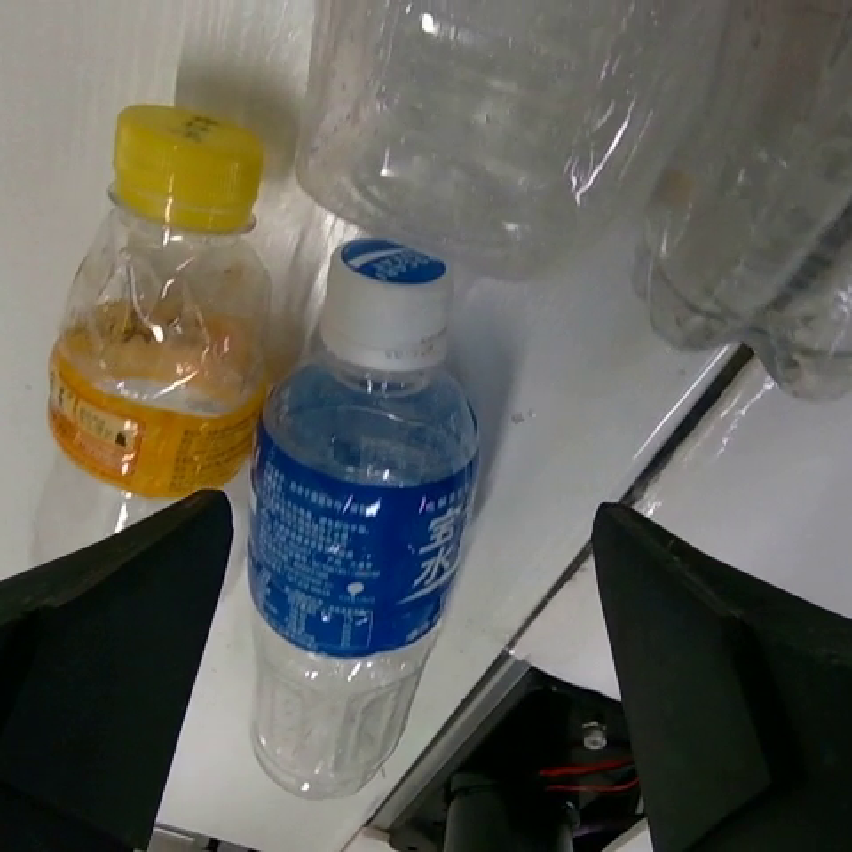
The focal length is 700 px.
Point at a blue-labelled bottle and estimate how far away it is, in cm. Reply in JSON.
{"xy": [362, 469], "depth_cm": 16.8}
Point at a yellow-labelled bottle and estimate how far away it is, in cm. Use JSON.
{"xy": [158, 377], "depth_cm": 16.9}
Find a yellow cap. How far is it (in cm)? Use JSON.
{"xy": [190, 167], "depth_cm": 14.9}
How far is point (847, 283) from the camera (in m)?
0.177
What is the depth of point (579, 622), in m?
0.272
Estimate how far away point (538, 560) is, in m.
0.255
